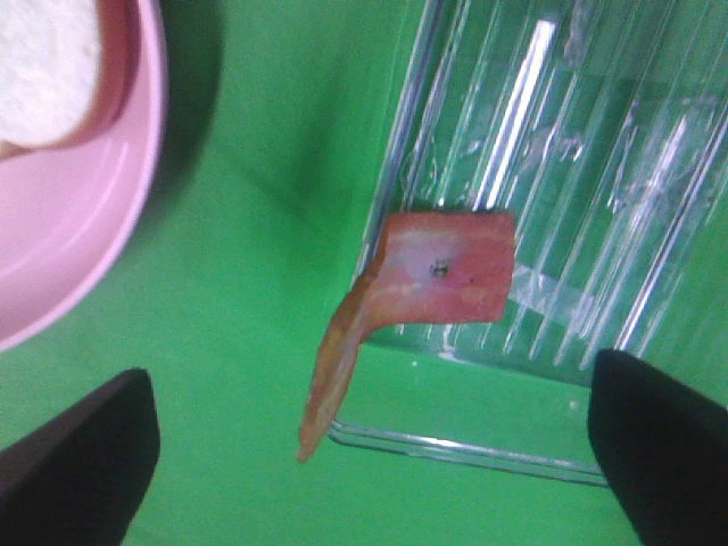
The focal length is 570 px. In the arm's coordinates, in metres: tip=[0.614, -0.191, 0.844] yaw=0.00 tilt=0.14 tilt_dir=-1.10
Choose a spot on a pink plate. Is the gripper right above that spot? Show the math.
Pink plate: at (72, 201)
Spot straight below the gripper: (356, 332)
Gap right in the picture: about -0.089 m
Gap up in the picture: about 0.009 m
Picture right, in the arm's axes = (cos(yaw), sin(yaw)) = (cos(0.00), sin(0.00)) = (1.000, 0.000)
Picture up, in the arm's axes = (-sin(yaw), cos(yaw)) = (0.000, 1.000)
Move = gap right * picture right + gap up * picture up = -0.089 * (1.000, 0.000) + 0.009 * (0.000, 1.000) = (-0.089, 0.009) m
Goal = tip + move = (0.614, -0.191) + (-0.089, 0.009) = (0.525, -0.182) m
Distance to move = sqrt((-0.089)^2 + 0.009^2) = 0.089 m
Lined up (within 0.02 m)? 0.089 >= 0.02, so no
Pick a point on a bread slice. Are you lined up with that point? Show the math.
Bread slice: at (64, 48)
Spot straight below the gripper: (356, 332)
Gap right in the picture: about -0.076 m
Gap up in the picture: about 0.059 m
Picture right, in the arm's axes = (cos(yaw), sin(yaw)) = (cos(0.00), sin(0.00)) = (1.000, 0.000)
Picture up, in the arm's axes = (-sin(yaw), cos(yaw)) = (0.000, 1.000)
Move = gap right * picture right + gap up * picture up = -0.076 * (1.000, 0.000) + 0.059 * (0.000, 1.000) = (-0.076, 0.059) m
Goal = tip + move = (0.614, -0.191) + (-0.076, 0.059) = (0.538, -0.132) m
Distance to move = sqrt((-0.076)^2 + 0.059^2) = 0.096 m
Lined up (within 0.02 m)? 0.096 >= 0.02, so no
